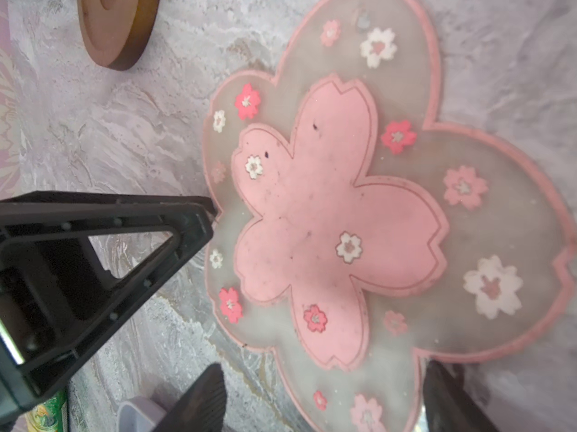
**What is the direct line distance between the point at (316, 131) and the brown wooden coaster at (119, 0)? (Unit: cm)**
18.0cm

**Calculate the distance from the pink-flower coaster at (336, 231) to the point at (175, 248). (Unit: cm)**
6.9cm

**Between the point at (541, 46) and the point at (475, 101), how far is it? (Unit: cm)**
1.7cm

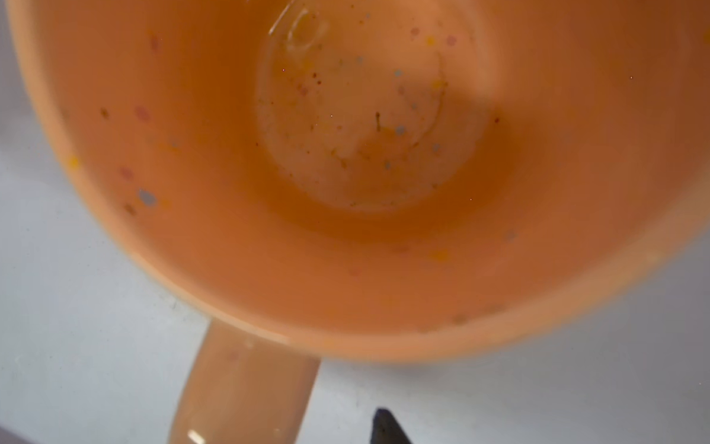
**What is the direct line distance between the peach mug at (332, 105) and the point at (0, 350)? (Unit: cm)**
17.0cm

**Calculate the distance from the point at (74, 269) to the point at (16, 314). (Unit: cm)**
3.6cm

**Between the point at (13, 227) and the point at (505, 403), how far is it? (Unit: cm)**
19.5cm

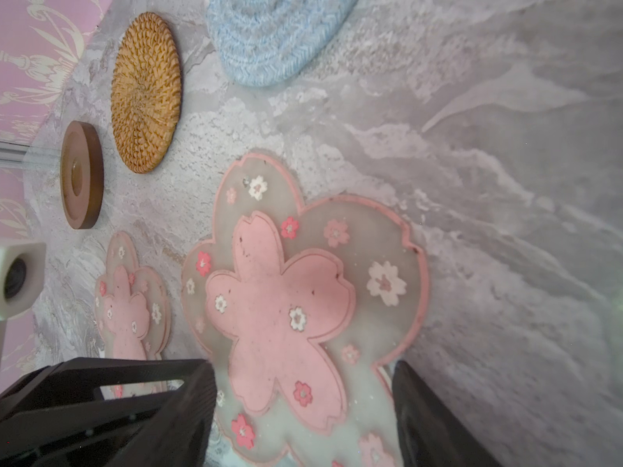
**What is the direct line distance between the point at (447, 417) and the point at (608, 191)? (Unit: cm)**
6.7cm

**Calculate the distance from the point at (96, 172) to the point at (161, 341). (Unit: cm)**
17.6cm

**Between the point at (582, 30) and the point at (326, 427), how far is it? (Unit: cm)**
15.0cm

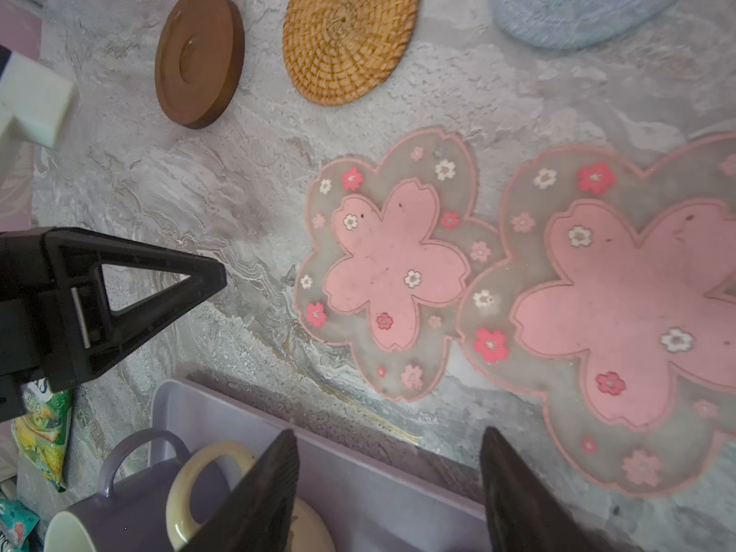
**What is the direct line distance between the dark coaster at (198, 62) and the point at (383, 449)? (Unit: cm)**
33.1cm

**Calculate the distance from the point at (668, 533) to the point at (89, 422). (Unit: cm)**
54.5cm

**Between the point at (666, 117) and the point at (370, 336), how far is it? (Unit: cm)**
18.3cm

